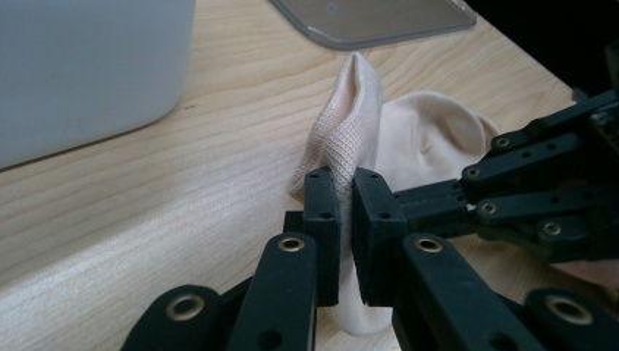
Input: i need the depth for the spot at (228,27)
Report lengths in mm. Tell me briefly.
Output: The spot at (228,27) is at a depth of 222 millimeters.
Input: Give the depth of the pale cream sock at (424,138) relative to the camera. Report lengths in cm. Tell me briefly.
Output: The pale cream sock at (424,138) is at a depth of 19.9 centimeters.
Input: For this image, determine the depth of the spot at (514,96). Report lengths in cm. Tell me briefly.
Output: The spot at (514,96) has a depth from the camera of 33.7 centimeters.
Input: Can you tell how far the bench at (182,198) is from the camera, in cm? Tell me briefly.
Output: Measured from the camera, the bench at (182,198) is 14.0 centimeters away.
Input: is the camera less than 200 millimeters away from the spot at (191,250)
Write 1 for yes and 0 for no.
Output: 1
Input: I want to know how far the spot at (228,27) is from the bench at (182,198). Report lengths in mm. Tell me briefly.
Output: The Euclidean distance from the spot at (228,27) to the bench at (182,198) measures 141 millimeters.
